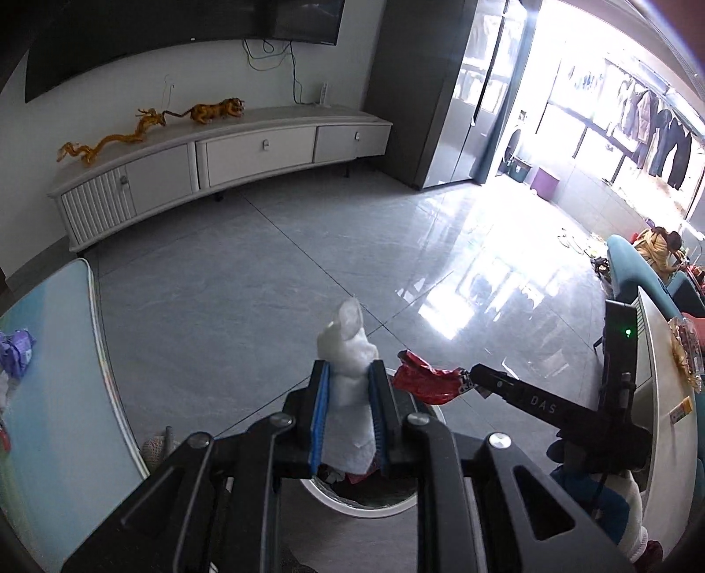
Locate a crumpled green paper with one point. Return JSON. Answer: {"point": null}
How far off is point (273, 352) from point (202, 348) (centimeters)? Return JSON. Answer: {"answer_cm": 20.5}
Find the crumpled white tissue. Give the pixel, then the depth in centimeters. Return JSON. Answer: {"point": [348, 352], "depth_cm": 11.9}
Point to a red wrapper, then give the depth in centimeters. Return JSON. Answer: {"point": [423, 381], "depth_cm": 22.1}
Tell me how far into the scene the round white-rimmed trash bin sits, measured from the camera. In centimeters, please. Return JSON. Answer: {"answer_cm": 30.2}
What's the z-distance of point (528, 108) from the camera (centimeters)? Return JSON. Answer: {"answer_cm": 217.0}
